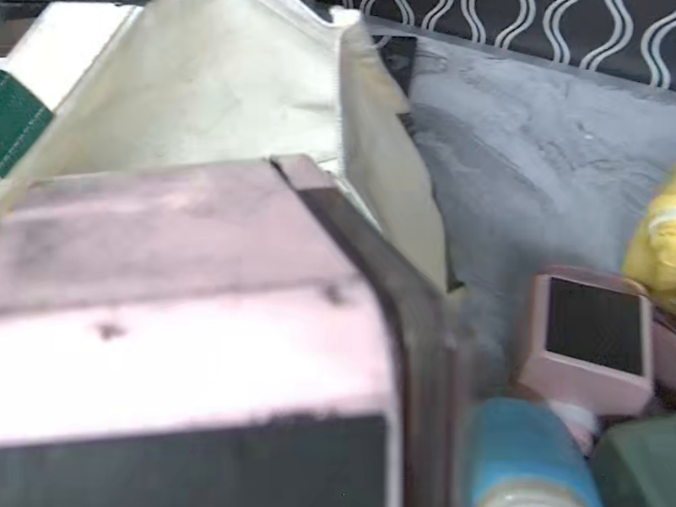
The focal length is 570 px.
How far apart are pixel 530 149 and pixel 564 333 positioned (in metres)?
0.239

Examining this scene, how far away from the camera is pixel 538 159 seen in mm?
541

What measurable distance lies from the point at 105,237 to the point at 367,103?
20.5 cm

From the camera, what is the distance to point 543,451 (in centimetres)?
30.2

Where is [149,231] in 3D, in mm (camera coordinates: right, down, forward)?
(-24, -3, 69)

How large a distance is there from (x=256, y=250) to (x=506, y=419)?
0.931 ft

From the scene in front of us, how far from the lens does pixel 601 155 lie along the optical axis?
53.6 centimetres

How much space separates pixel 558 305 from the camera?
358 mm

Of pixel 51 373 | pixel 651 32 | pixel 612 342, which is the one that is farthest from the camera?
pixel 651 32

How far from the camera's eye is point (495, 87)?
595 millimetres

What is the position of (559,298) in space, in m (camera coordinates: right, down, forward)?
(0.116, 0.020, 0.360)

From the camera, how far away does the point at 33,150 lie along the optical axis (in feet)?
0.815

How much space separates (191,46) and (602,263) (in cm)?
32.8

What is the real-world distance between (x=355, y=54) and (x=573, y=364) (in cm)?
19.6

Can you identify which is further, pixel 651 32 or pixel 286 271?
pixel 651 32

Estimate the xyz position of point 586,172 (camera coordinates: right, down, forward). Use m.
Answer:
(0.195, -0.066, 0.525)

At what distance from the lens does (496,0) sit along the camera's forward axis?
63.1 centimetres

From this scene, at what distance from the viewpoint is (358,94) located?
24.5 centimetres

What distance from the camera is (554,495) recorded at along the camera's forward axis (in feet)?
0.930

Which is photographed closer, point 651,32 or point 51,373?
point 51,373

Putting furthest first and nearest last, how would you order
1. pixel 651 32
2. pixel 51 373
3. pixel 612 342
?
pixel 651 32 → pixel 612 342 → pixel 51 373

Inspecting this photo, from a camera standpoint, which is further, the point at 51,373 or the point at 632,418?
the point at 632,418
